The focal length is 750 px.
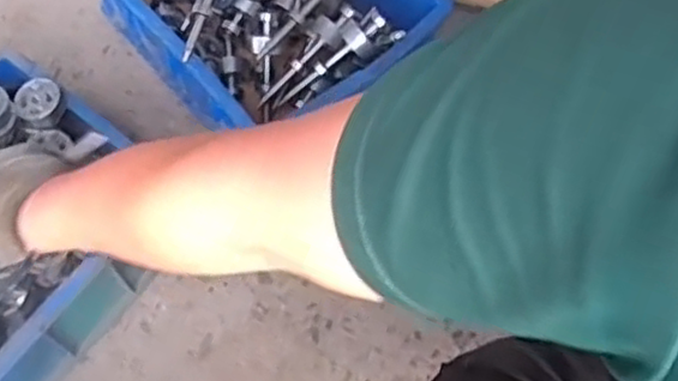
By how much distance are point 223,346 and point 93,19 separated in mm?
505

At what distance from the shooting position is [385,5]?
96.1cm

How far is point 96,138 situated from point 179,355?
1.008 ft

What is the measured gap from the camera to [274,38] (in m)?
0.861

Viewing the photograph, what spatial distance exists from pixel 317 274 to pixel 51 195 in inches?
11.01

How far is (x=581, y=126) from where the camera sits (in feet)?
0.700

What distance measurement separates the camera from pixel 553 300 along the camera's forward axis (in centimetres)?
24.6

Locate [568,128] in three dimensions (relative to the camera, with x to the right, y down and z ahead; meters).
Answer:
(0.062, -0.018, 0.217)

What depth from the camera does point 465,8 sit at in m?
1.008

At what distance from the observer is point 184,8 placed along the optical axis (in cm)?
96.6

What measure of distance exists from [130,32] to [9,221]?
485mm

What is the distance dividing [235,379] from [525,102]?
0.679 meters

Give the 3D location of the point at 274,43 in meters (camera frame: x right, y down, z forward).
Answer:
(-0.076, -0.172, 0.863)

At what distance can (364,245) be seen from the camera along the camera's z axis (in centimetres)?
31.7

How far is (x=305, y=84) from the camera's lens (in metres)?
0.890

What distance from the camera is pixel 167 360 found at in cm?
84.6

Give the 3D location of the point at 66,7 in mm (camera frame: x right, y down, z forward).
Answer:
(-399, -267, 1042)
